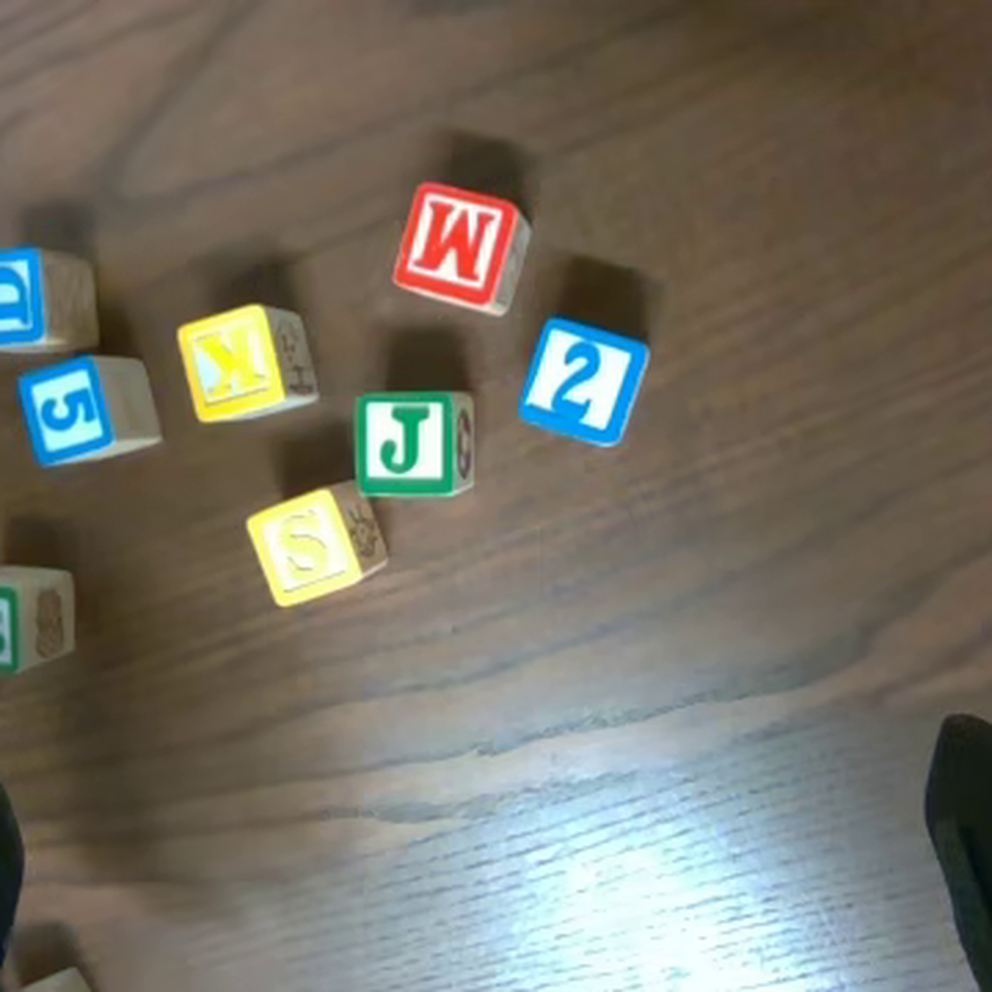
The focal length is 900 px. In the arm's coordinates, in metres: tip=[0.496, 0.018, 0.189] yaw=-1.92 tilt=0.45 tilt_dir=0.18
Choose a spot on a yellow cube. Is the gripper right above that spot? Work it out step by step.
Yellow cube: pixel (321, 541)
Going straight down, the gripper lands at: (590, 576)
Gap right in the picture ≈ -0.078 m
Gap up in the picture ≈ 0.011 m
Picture right, in the arm's axes = (cos(yaw), sin(yaw)) = (cos(-1.92), sin(-1.92)) = (-0.342, -0.940)
Picture up, in the arm's axes = (-sin(yaw), cos(yaw)) = (0.940, -0.342)
Move = gap right × picture right + gap up × picture up = -0.078 × (-0.342, -0.940) + 0.011 × (0.940, -0.342) = (0.037, 0.070) m
Goal = tip + move = (0.496, 0.018) + (0.037, 0.070) = (0.533, 0.088) m
Distance to move = √(0.037² + 0.070²) = 0.079 m
Lined up (within 0.02 m)? 0.079 ≥ 0.02, so no
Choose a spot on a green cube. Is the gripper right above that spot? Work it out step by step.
Green cube: pixel (411, 425)
Going straight down, the gripper lands at: (590, 576)
Gap right in the picture ≈ -0.050 m
Gap up in the picture ≈ 0.046 m
Picture right, in the arm's axes = (cos(yaw), sin(yaw)) = (cos(-1.92), sin(-1.92)) = (-0.342, -0.940)
Picture up, in the arm's axes = (-sin(yaw), cos(yaw)) = (0.940, -0.342)
Move = gap right × picture right + gap up × picture up = -0.050 × (-0.342, -0.940) + 0.046 × (0.940, -0.342) = (0.060, 0.031) m
Goal = tip + move = (0.496, 0.018) + (0.060, 0.031) = (0.556, 0.049) m
Distance to move = √(0.060² + 0.031²) = 0.068 m
Lined up (within 0.02 m)? 0.068 ≥ 0.02, so no
